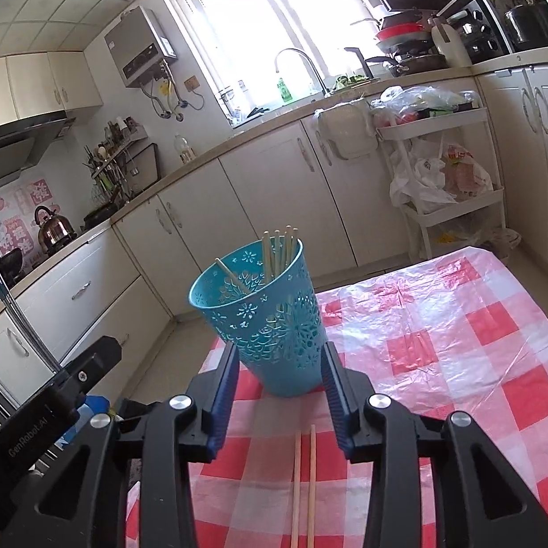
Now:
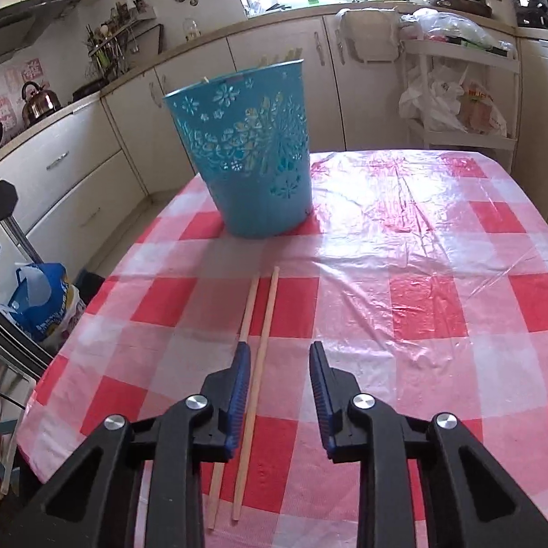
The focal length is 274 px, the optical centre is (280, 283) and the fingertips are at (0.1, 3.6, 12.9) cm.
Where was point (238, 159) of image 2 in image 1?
[267, 352]
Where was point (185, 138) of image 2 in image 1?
[219, 334]
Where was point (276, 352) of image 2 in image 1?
[322, 492]
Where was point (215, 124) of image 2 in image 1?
[243, 331]
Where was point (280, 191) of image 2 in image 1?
[304, 364]
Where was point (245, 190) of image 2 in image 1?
[275, 367]
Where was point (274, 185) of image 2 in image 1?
[299, 362]
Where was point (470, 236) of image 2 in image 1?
[468, 355]
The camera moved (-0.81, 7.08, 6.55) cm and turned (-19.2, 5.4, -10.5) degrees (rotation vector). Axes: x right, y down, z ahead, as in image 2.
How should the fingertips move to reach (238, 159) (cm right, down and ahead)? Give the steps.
Same point in image 1: (267, 352)
Lens distortion: too large to triangulate
Depth ≈ 19.9 cm
Right of the camera ≈ -3.3 cm
Down from the camera ≈ -9.8 cm
From the fingertips = (right, down, depth) − fingertips = (-3.3, -9.8, 19.9) − (0.1, 3.6, 12.9) = (-3.4, -13.4, 7.0) cm
Between the fingers? no
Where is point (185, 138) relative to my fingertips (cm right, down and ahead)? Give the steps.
Same point in image 1: (219, 334)
Lens distortion: too large to triangulate
Depth ≈ 20.1 cm
Right of the camera ≈ -8.1 cm
Down from the camera ≈ -12.5 cm
From the fingertips = (right, down, depth) − fingertips = (-8.1, -12.5, 20.1) − (0.1, 3.6, 12.9) = (-8.2, -16.1, 7.2) cm
Between the fingers? no
